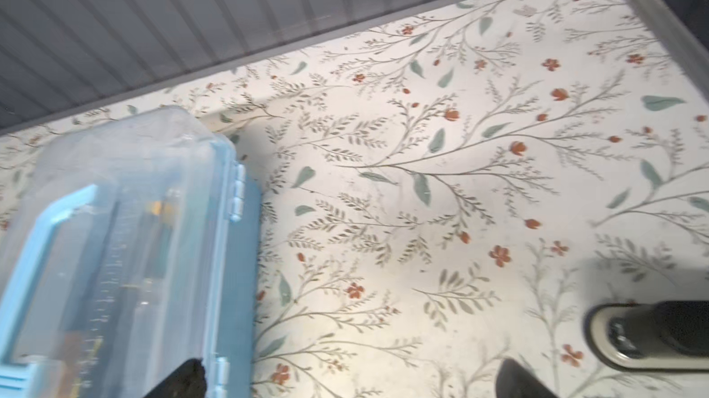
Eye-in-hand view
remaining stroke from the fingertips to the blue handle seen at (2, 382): 56 mm
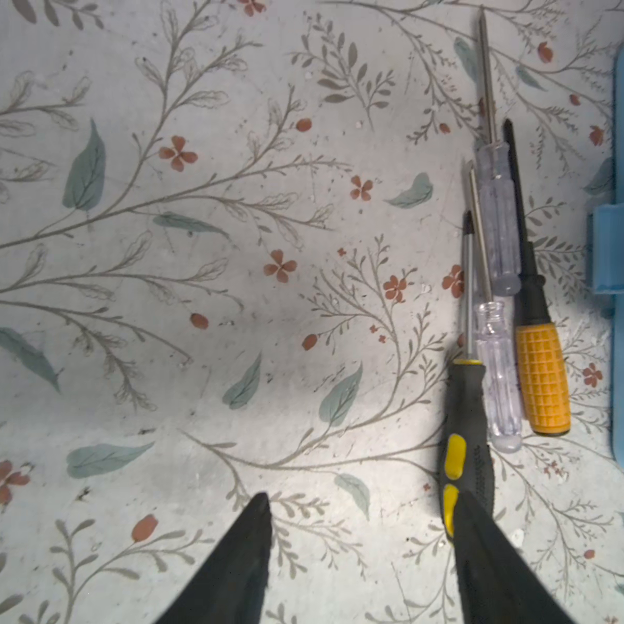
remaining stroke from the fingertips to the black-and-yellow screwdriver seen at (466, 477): 52 mm
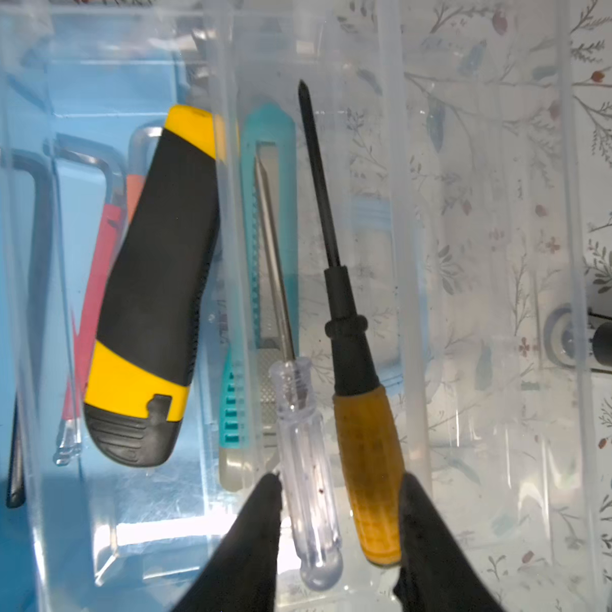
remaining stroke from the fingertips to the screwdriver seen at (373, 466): 18 mm
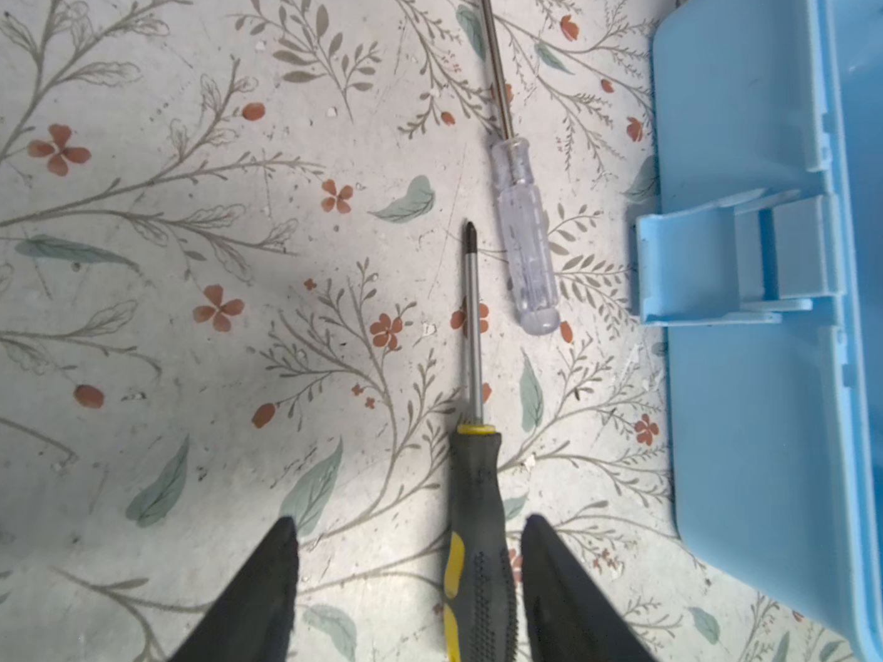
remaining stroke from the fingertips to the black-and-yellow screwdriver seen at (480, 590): 23 mm
